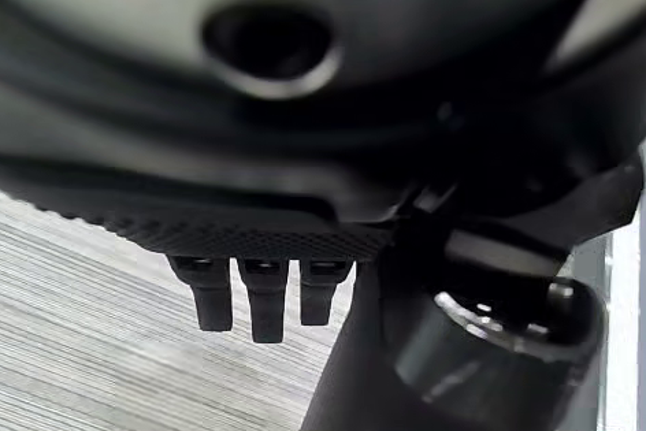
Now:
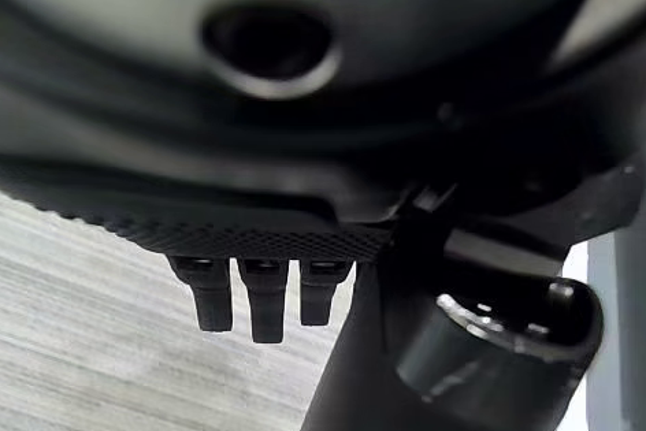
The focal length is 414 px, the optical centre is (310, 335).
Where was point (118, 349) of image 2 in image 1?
[174, 340]
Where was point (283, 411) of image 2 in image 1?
hidden
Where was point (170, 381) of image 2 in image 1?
[221, 371]
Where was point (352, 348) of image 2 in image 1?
on the gripper
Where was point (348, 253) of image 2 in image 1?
on the gripper
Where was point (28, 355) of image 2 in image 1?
[92, 342]
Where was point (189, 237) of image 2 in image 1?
on the gripper
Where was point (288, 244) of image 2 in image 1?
on the gripper
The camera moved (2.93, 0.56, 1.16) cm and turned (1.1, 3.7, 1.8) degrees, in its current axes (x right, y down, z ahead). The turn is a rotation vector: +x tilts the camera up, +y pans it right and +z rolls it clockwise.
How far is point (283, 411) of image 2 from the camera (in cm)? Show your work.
Same point in image 1: hidden, so can't triangulate
Depth by eye ≈ 59.6 cm
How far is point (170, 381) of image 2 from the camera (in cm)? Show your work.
Same point in image 1: (221, 371)
Lens distortion: small
With the camera's turn undone = (221, 371) rotated by (-1.1, -3.7, -1.8) degrees = (194, 383)
Parallax in x = 194 - 170 = 24 px
Pixels from centre = 194 - 310 = -116 px
Depth = (focal length × move right - pixels from centre × move ahead) / parallax = (414 × 2.93 - (-116) × 1.16) / 24 = (1213.02 - (-134.56)) / 24 = 1347.58 / 24 = 56.1 cm
